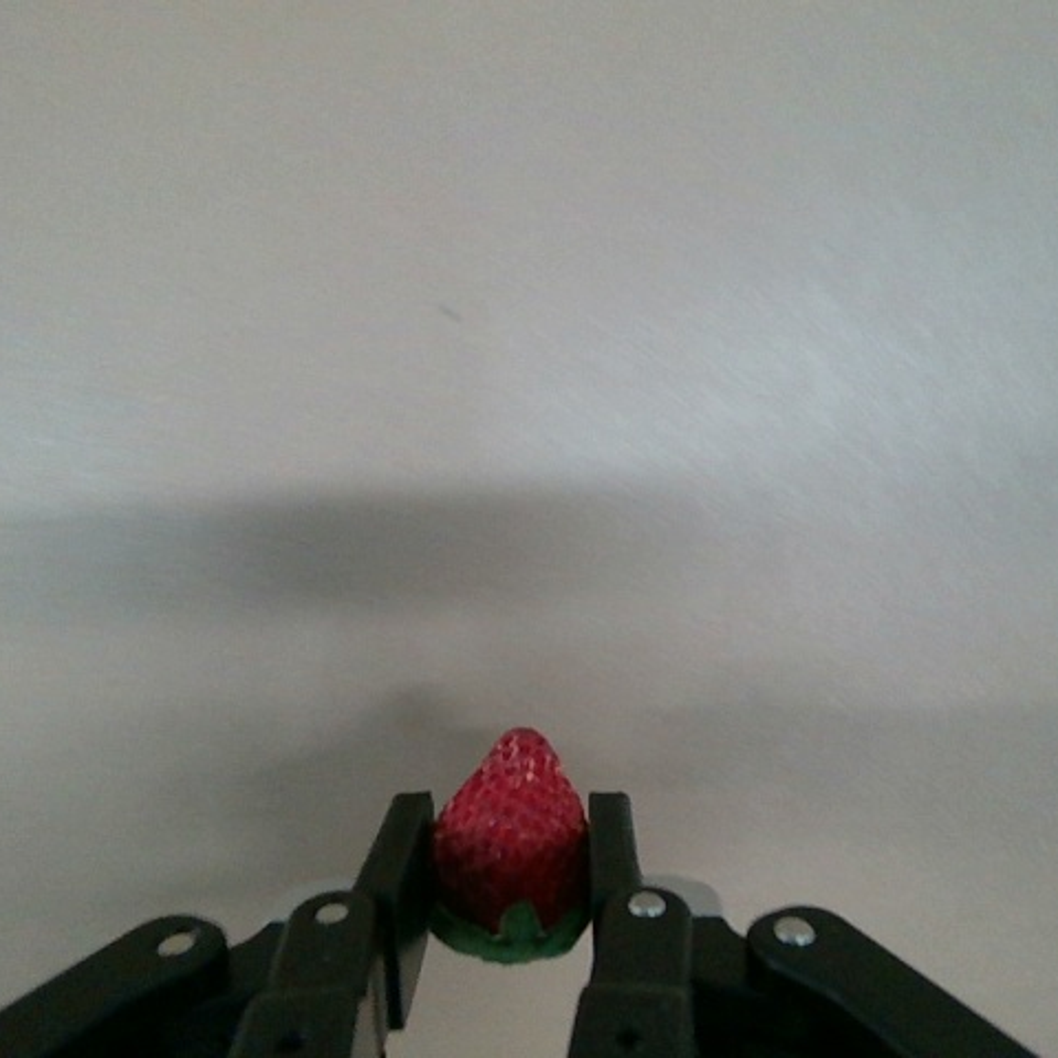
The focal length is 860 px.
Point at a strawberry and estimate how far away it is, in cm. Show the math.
Position in the image: (510, 836)
Endpoints: (510, 730), (510, 959)
Size in the image = 959 - 730 = 229 px
True size ≈ 3.7 cm
Depth = focal length × true size / size in the image = 860 × 3.7 / 229 = 13.9 cm
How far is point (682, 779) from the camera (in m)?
0.223
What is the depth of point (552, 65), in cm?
21.2
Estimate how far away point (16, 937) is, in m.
0.234
